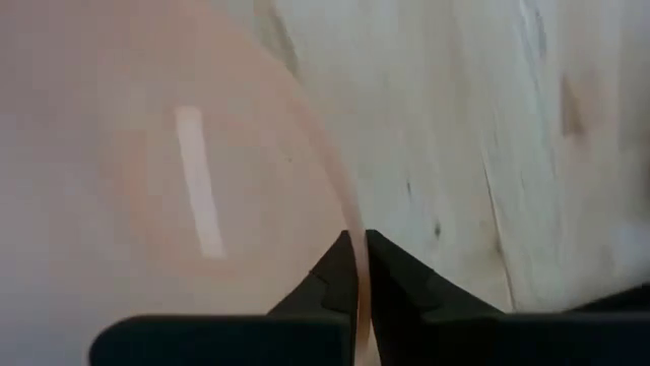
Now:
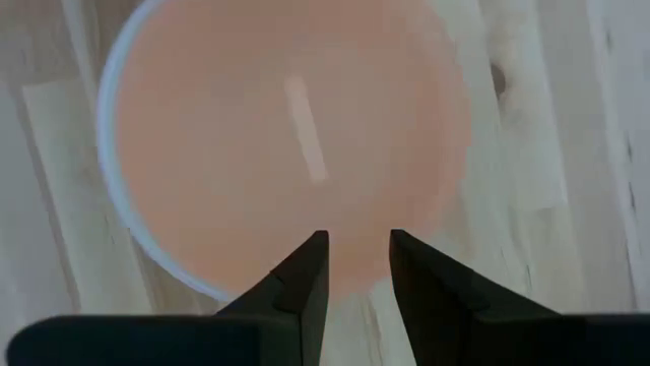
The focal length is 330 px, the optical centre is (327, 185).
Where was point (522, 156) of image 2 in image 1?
out of view
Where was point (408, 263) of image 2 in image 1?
on the gripper
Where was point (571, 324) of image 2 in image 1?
on the gripper
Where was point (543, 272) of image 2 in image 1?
out of view
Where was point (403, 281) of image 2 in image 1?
on the gripper
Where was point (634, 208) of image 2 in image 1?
out of view
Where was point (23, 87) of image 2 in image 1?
out of view
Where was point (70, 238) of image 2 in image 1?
out of view
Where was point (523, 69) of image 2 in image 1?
out of view
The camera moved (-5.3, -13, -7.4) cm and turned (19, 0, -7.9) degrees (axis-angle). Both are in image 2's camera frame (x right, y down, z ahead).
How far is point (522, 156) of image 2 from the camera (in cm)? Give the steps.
Match in image 1: out of view, so can't triangulate
Estimated depth ≈ 26.7 cm
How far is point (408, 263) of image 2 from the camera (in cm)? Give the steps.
Match in image 1: it moves with the camera, so can't triangulate
Estimated depth ≈ 8.6 cm
